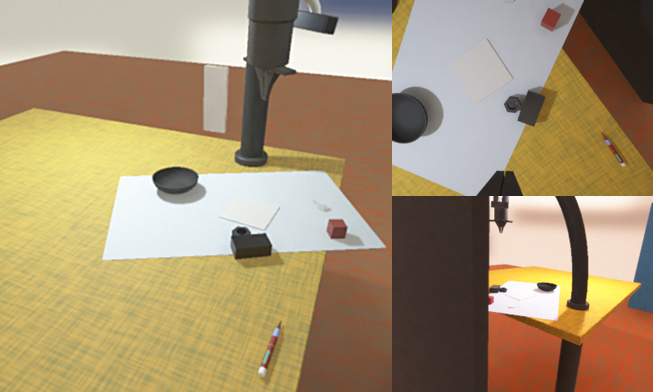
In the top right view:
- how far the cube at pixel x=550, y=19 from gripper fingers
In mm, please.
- about 297 mm
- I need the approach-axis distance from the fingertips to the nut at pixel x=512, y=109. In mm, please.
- about 260 mm
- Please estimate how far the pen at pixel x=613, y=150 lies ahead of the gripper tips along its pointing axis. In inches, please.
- about 10 in
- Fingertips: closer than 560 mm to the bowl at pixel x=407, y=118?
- yes
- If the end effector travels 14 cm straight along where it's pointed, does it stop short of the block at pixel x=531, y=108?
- yes
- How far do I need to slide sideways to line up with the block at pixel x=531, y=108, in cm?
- right: 3 cm
